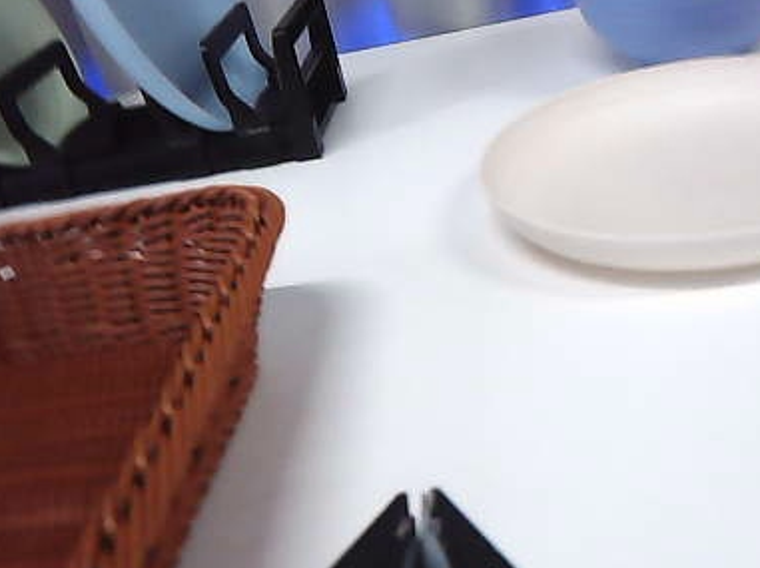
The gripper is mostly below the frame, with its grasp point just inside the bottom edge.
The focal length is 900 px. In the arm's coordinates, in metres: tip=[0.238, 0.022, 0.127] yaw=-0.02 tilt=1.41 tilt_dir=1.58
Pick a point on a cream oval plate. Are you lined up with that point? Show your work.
Cream oval plate: pixel (723, 160)
Where the gripper would land, going straight down: below the image
Gap right in the image ≈ 0.133 m
Gap up in the image ≈ 0.333 m
Image right, in the arm's axes = (cos(yaw), sin(yaw)) = (cos(-0.02), sin(-0.02)) = (1.000, -0.020)
Image up, in the arm's axes = (-sin(yaw), cos(yaw)) = (0.020, 1.000)
Move = gap right * image right + gap up * image up = 0.133 * (1.000, -0.020) + 0.333 * (0.020, 1.000) = (0.140, 0.330) m
Goal = tip + move = (0.238, 0.022) + (0.140, 0.330) = (0.378, 0.352) m
Distance to move = sqrt(0.140^2 + 0.330^2) = 0.358 m
Lined up (within 0.02 m)? 0.358 >= 0.02, so no
